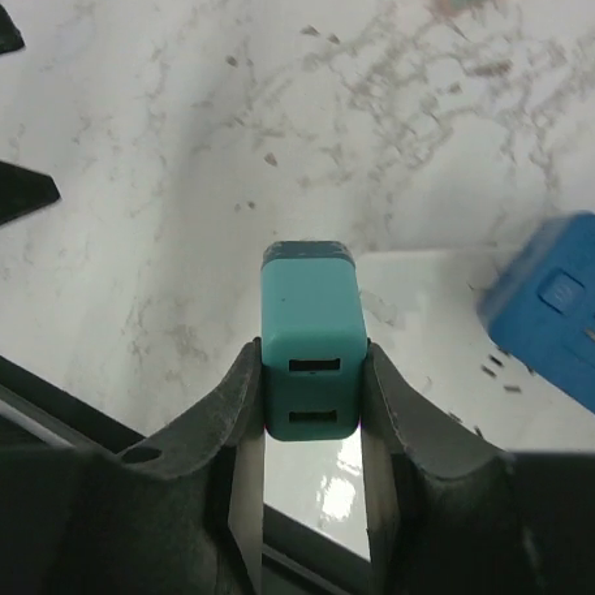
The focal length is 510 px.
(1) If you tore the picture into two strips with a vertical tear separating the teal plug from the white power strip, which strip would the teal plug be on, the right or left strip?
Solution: left
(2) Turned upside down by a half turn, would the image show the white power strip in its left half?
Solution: yes
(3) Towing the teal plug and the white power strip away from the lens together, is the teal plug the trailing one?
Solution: yes
